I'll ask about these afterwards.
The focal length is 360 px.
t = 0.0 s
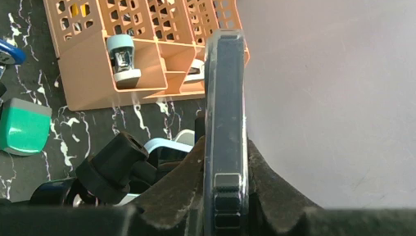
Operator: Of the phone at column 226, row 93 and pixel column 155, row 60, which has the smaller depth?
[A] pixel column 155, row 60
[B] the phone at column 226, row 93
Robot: [B] the phone at column 226, row 93
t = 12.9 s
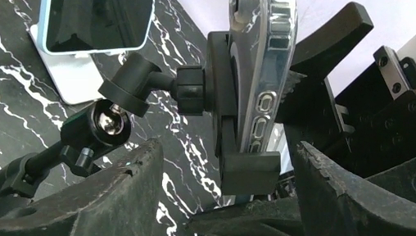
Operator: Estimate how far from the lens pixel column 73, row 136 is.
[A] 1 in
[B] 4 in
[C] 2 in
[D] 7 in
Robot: [D] 7 in
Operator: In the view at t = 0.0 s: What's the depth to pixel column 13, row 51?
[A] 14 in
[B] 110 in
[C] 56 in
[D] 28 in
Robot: [A] 14 in
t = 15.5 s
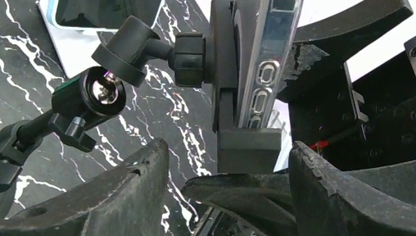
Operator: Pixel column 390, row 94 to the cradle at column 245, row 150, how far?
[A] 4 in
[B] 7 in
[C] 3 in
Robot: [A] 4 in
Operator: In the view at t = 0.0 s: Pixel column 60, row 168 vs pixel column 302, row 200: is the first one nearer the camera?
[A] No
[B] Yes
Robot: [A] No
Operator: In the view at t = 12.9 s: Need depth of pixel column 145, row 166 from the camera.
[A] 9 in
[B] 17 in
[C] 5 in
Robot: [C] 5 in
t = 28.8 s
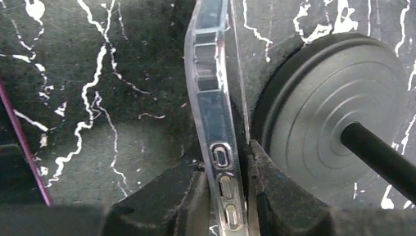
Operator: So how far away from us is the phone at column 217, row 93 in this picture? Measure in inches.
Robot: 4 in
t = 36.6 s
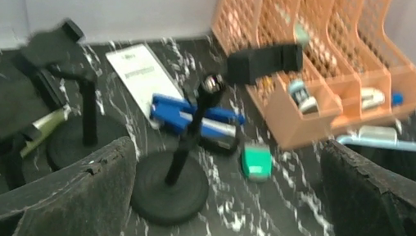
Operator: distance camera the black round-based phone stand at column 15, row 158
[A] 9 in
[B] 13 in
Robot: [B] 13 in
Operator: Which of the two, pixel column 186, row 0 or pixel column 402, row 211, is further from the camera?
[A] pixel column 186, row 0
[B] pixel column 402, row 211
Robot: [A] pixel column 186, row 0
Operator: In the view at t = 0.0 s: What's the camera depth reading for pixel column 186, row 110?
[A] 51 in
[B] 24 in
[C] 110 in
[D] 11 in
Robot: [B] 24 in
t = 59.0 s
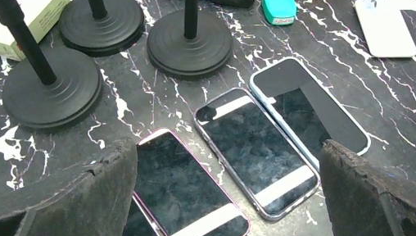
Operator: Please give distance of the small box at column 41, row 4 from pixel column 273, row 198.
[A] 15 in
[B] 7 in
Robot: [A] 15 in
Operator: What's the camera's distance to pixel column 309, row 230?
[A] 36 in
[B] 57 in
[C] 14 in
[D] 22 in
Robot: [C] 14 in
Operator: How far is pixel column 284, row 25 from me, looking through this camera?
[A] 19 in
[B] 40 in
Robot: [A] 19 in
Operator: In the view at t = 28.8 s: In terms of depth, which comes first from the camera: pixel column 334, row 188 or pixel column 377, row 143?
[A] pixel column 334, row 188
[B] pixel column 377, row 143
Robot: [B] pixel column 377, row 143
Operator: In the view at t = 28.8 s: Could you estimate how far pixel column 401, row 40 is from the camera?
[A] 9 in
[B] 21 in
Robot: [A] 9 in
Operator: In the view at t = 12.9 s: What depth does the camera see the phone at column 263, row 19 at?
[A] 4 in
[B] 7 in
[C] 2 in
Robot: [A] 4 in
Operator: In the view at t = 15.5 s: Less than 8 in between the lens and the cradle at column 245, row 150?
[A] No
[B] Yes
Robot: [B] Yes
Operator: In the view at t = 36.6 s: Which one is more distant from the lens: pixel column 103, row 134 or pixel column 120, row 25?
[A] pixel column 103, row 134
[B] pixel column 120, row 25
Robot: [B] pixel column 120, row 25
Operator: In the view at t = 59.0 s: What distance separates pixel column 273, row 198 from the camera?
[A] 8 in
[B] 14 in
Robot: [B] 14 in
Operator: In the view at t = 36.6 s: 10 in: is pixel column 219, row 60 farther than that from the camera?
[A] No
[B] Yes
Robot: [B] Yes
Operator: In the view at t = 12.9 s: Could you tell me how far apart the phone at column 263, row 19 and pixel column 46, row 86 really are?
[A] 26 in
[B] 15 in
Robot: [B] 15 in
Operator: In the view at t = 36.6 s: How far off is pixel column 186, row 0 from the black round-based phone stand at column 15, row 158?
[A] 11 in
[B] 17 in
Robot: [B] 17 in
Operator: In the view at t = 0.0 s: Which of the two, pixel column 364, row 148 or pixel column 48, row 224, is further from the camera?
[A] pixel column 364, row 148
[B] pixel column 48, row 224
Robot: [A] pixel column 364, row 148
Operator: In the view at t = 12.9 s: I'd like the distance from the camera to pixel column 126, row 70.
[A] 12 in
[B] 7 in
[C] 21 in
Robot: [B] 7 in
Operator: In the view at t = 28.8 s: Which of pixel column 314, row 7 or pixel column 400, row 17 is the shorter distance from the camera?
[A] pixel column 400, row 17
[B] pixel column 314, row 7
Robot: [B] pixel column 314, row 7
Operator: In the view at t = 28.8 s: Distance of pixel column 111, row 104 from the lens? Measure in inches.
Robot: 6 in
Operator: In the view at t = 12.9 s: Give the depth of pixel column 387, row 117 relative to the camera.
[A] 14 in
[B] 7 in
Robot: [B] 7 in
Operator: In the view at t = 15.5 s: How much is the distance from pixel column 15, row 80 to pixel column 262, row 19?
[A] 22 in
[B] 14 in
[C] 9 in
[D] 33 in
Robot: [B] 14 in
